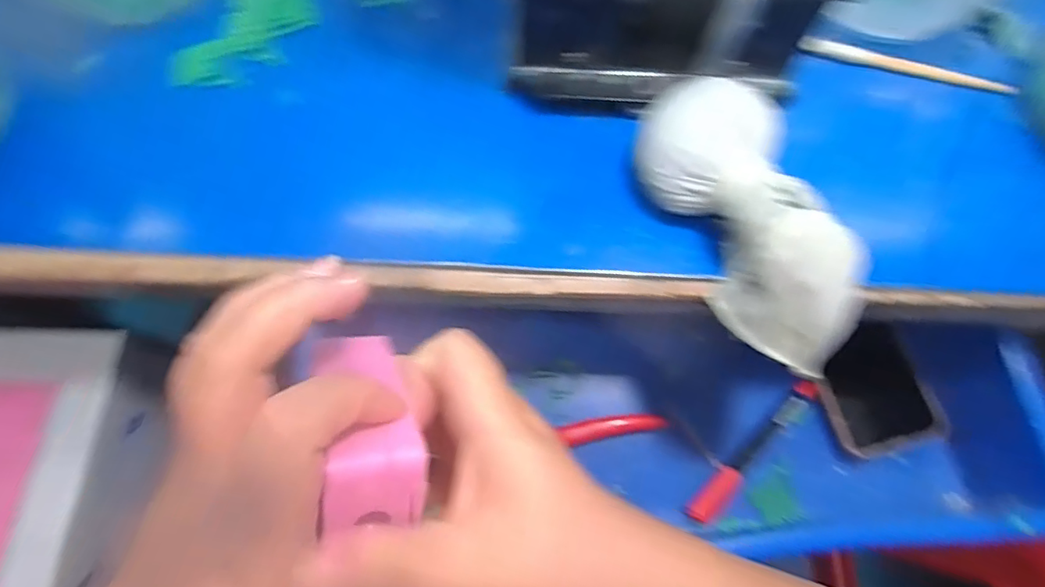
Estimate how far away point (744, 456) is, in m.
0.35
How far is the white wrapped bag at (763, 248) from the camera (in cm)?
25.1
